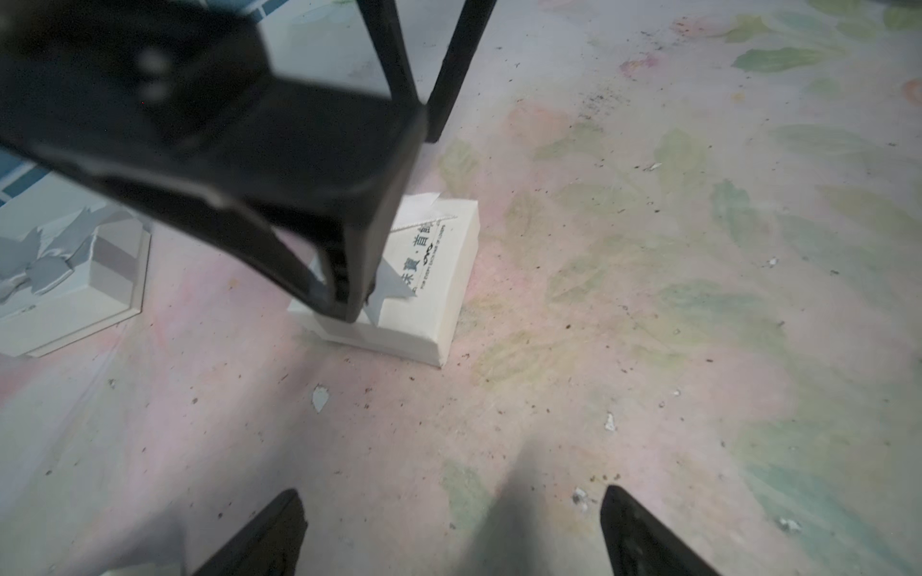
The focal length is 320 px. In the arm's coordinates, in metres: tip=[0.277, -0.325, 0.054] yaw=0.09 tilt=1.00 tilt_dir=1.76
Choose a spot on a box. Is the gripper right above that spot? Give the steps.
Box: at (430, 253)
Spot straight below the gripper: (465, 495)
Error right in the image: about -0.008 m
Error up in the image: about 0.086 m
Image right, in the arm's axes = (cos(yaw), sin(yaw)) = (cos(0.09), sin(0.09)) = (0.996, 0.090)
Image up, in the arm's axes = (-sin(yaw), cos(yaw)) = (-0.090, 0.996)
Move = error right * image right + error up * image up = -0.008 * (0.996, 0.090) + 0.086 * (-0.090, 0.996) = (-0.016, 0.085) m
Target = tip + move = (0.277, -0.325) + (-0.016, 0.085) = (0.261, -0.240) m
Distance to move = sqrt((-0.016)^2 + 0.085^2) = 0.086 m
Lined up (within 0.02 m)? 0.086 >= 0.02, so no
